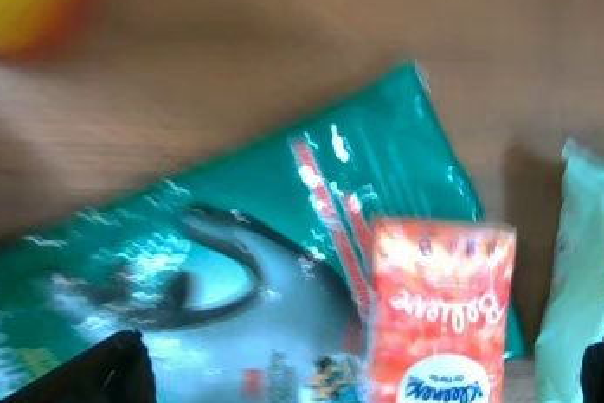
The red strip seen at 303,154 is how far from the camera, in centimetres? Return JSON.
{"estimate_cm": 21.9}
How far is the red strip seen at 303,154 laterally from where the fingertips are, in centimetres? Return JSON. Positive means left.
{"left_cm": 2.8}
